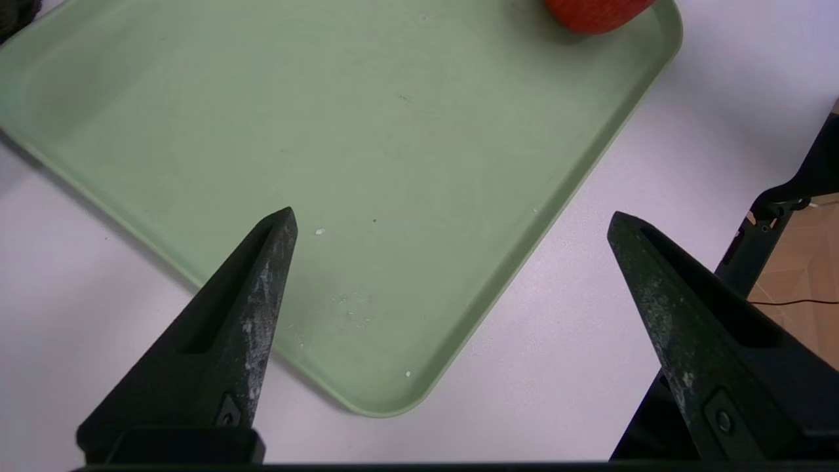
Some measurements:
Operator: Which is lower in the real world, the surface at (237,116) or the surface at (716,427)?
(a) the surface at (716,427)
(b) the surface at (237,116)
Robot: b
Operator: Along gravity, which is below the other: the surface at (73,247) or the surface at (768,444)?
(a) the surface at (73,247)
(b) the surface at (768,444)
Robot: a
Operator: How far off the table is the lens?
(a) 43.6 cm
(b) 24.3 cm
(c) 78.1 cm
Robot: b
